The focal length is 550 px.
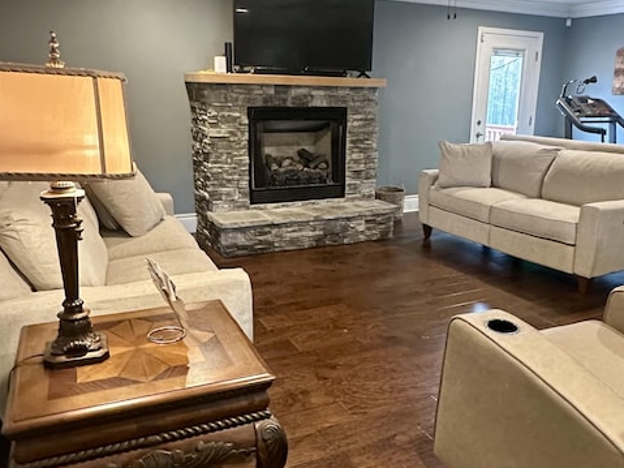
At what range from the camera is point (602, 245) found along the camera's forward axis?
11.5ft

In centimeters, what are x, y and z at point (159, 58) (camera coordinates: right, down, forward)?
(-129, -150, 486)

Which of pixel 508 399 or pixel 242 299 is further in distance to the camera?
pixel 242 299

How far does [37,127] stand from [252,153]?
370 centimetres

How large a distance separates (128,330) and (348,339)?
5.10 feet

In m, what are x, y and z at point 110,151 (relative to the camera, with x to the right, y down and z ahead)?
(-0.47, -0.19, 1.33)

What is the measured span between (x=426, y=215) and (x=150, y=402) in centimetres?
391

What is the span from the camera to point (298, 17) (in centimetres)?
484

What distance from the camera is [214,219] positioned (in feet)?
15.1

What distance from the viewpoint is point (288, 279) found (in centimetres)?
394

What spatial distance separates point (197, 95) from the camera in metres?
4.75

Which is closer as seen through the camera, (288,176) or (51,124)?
(51,124)

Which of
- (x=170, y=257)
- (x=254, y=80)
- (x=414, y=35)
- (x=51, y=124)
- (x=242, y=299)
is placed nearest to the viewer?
(x=51, y=124)

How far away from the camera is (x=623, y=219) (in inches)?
139

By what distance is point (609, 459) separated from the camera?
3.87 ft

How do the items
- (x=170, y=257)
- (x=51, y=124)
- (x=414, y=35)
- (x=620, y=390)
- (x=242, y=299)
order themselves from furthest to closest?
1. (x=414, y=35)
2. (x=170, y=257)
3. (x=242, y=299)
4. (x=620, y=390)
5. (x=51, y=124)

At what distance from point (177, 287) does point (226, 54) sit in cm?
328

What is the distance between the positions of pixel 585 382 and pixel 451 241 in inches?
146

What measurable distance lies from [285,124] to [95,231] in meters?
2.69

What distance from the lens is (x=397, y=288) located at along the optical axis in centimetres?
377

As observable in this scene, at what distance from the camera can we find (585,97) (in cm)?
609

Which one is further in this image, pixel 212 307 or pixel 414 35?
pixel 414 35

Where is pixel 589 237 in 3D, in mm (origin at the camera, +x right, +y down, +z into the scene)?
(1809, 25, 3492)
